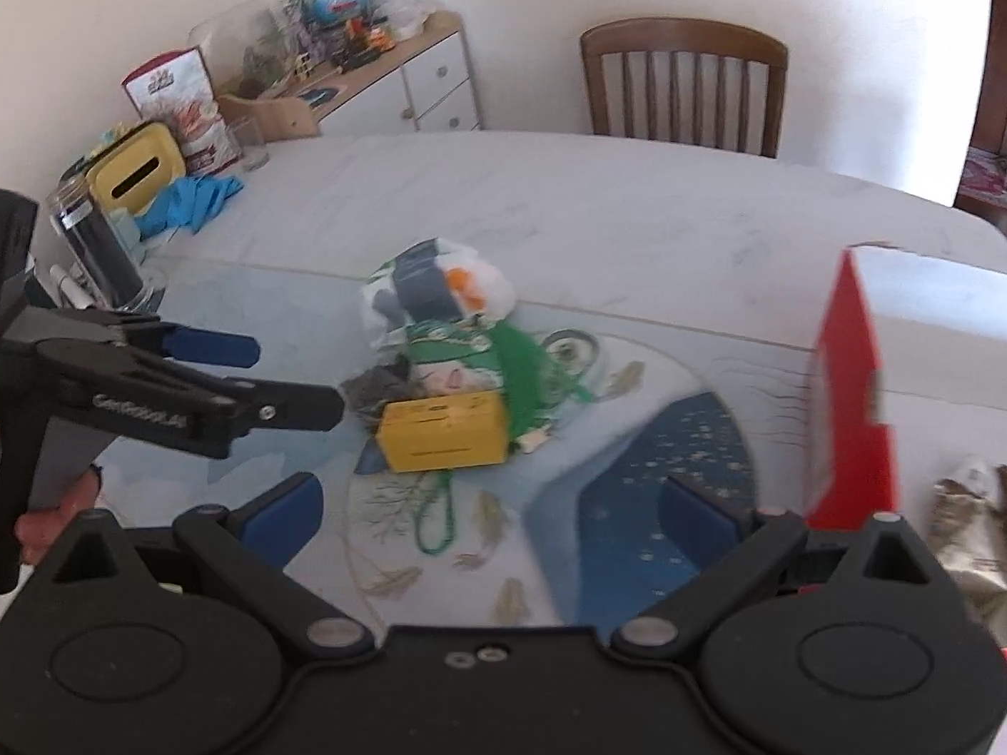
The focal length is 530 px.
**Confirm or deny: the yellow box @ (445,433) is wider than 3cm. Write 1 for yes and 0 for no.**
1

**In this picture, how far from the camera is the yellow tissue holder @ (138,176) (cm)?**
About 66.7cm.

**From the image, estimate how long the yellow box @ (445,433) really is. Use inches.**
About 3.2in.

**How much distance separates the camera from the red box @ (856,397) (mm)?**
About 207mm.

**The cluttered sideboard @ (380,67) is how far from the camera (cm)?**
About 97.2cm.

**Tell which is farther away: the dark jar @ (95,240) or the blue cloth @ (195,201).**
The blue cloth.

